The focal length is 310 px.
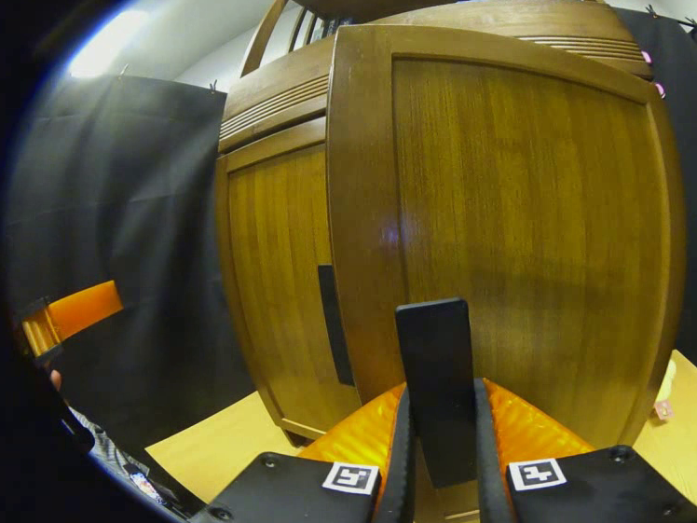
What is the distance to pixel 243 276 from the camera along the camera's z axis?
1.175 ft

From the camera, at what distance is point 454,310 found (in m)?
0.117

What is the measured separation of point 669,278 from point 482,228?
0.154m

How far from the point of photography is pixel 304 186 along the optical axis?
0.282 metres

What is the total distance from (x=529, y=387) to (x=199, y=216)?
100.2 centimetres

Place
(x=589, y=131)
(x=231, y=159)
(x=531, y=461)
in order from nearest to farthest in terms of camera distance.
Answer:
(x=531, y=461), (x=589, y=131), (x=231, y=159)

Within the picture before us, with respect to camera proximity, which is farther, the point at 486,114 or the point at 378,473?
the point at 486,114

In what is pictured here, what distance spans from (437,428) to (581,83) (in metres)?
0.237

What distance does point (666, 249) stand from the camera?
11.3 centimetres

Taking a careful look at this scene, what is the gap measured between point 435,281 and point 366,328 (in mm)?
43

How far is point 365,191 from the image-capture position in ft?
0.440

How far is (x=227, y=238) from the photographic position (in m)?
0.361

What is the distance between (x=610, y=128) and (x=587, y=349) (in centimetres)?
16.6

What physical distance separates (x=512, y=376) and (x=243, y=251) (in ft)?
1.036

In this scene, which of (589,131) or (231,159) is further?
(231,159)

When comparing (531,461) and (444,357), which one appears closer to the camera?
(531,461)

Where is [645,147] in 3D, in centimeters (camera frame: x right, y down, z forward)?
(18.5, -8.9, 10.7)

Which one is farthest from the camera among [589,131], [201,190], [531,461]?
[201,190]

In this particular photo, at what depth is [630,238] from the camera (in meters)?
0.121

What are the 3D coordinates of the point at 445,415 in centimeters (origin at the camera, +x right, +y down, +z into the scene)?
(3.9, 8.0, 11.4)

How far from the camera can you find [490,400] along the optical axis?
0.104 m

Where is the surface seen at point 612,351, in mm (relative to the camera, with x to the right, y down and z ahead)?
(172, 75, 134)

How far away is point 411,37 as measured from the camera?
0.397 ft
